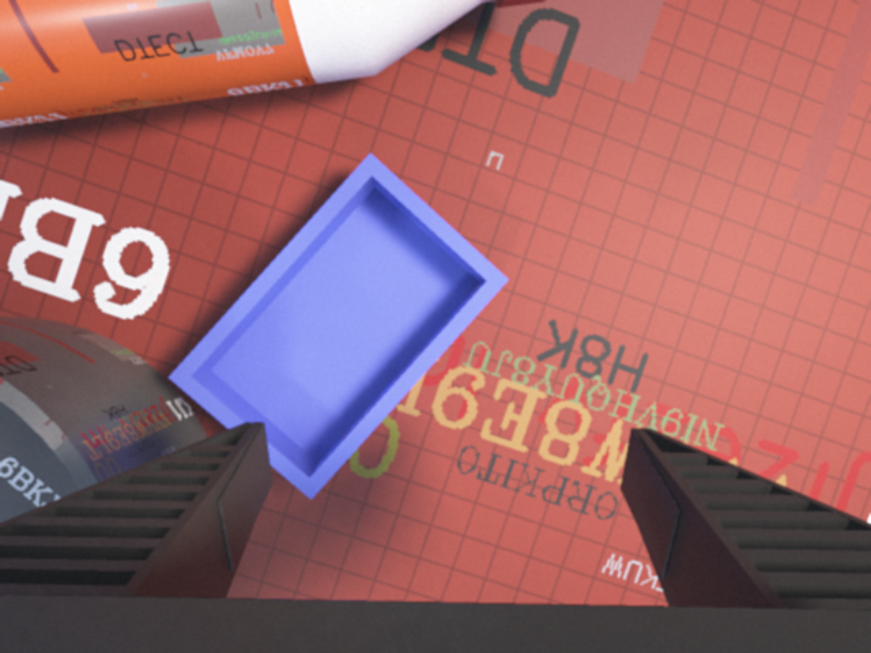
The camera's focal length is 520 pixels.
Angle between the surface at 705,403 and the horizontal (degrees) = 0
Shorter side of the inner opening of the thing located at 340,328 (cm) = 5
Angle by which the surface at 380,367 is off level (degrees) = 0
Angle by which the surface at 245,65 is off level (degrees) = 75
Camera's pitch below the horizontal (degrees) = 87
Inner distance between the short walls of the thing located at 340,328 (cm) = 8
